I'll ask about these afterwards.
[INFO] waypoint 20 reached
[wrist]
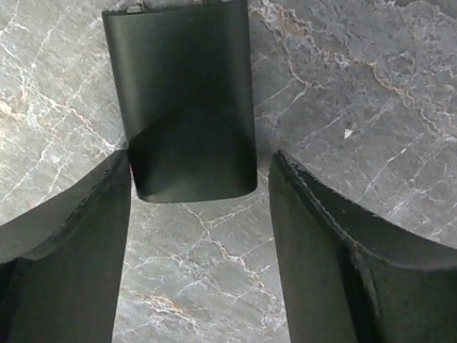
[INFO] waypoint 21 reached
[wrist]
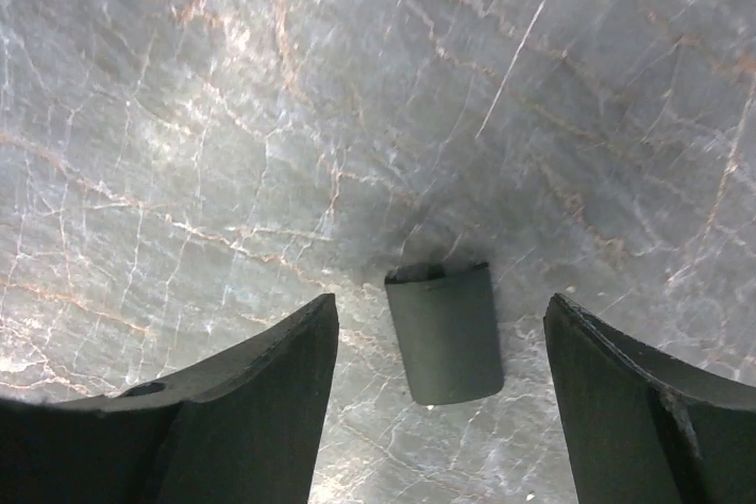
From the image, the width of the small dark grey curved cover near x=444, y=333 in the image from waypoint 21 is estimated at 3.8 cm.
